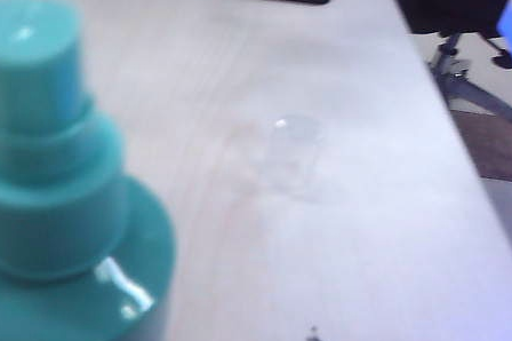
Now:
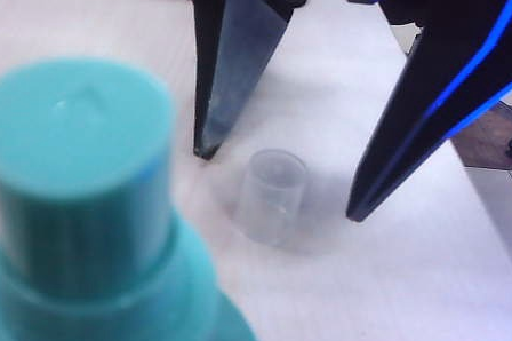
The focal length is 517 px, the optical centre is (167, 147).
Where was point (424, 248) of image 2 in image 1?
[422, 205]
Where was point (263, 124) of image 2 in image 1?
[287, 100]
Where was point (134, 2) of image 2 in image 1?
out of view
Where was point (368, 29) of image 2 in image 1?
[386, 24]
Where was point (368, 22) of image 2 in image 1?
[386, 19]
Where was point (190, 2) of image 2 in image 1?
out of view
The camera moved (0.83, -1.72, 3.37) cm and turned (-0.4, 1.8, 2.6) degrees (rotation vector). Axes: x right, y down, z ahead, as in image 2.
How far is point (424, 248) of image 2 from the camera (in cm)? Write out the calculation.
Match in image 1: (422, 205)
Lens distortion: small
With the camera's turn undone = (422, 205) rotated by (0.4, -1.8, -2.6) degrees = (404, 189)
Disparity in y = 189 - 248 = -59 px
Pixels from centre = 189 - 147 = 42 px
Depth = (focal length × move down - pixels from centre × move ahead) / disparity = (517 × (-1.72) - 42 × 3.37) / (-59) = (-889.24 - 141.54) / (-59) = -1030.78 / (-59) = 17.5 cm
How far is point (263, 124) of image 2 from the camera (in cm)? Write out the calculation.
Match in image 1: (287, 100)
Lens distortion: small
With the camera's turn undone = (287, 100) rotated by (0.4, -1.8, -2.6) degrees = (268, 92)
Disparity in y = 92 - 124 = -32 px
Pixels from centre = 92 - 147 = -55 px
Depth = (focal length × move down - pixels from centre × move ahead) / disparity = (517 × (-1.72) - (-55) × 3.37) / (-32) = (-889.24 - (-185.35)) / (-32) = -703.89 / (-32) = 22.0 cm
